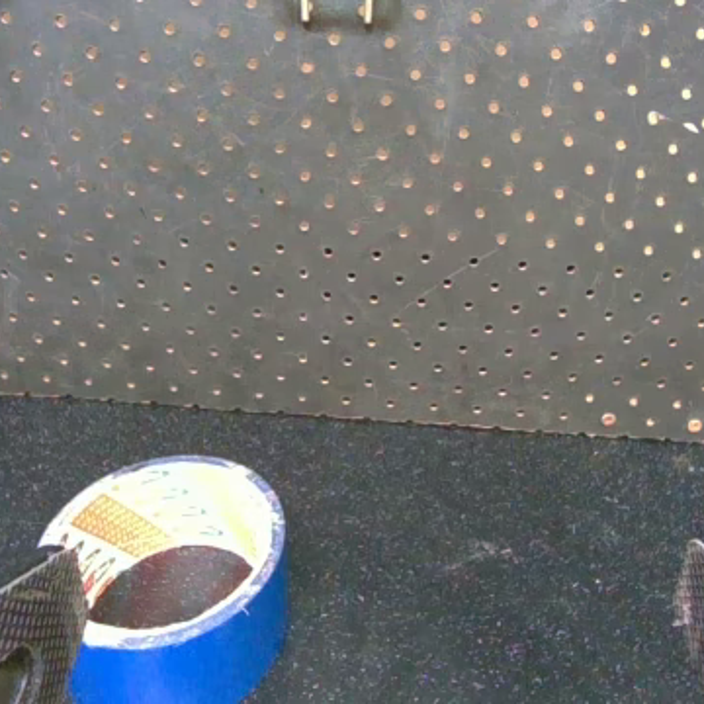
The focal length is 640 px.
Which side is the tape roll @ (186, 505) on compared to the pegboard @ (609, 218) in the image, right or left?
=> Left
With the pegboard @ (609, 218) as the fixed target, is the tape roll @ (186, 505) moved down or up in the image?
=> Up
